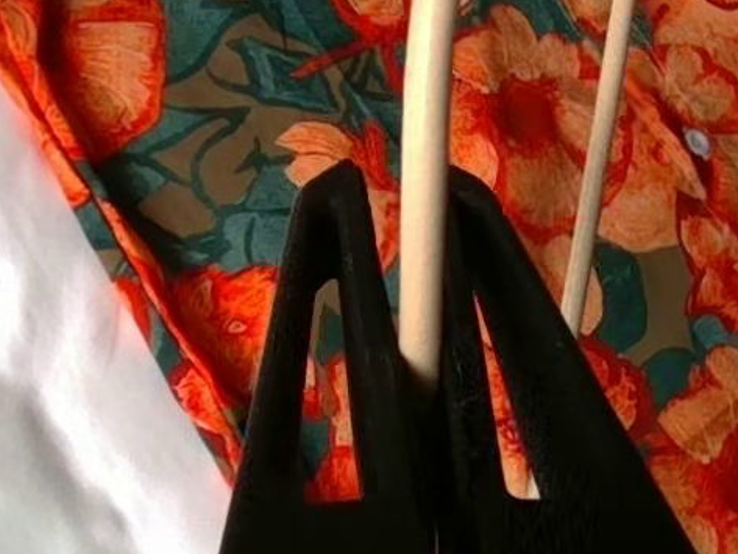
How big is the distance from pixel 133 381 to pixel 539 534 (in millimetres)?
316

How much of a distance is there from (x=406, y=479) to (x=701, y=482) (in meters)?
0.383

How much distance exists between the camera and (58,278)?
14.82 inches

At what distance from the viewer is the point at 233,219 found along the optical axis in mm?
399

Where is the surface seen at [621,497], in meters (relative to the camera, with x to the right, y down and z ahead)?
(0.019, 0.017, 0.081)

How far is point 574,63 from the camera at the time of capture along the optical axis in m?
0.463

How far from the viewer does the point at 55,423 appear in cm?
36.6

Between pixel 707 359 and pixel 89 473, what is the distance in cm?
26.2

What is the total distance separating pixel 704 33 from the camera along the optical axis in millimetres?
485

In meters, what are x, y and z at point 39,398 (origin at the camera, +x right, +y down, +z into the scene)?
(-0.122, 0.044, 0.366)

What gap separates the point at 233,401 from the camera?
1.226ft

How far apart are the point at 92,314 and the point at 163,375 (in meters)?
0.035

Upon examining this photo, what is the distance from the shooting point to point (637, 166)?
18.04 inches

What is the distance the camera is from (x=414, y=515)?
80mm

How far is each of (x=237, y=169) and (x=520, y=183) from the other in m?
0.118

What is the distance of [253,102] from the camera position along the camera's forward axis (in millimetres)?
410

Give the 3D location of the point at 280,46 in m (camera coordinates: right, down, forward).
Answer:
(-0.038, -0.097, 0.419)

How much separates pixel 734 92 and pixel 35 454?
13.78 inches
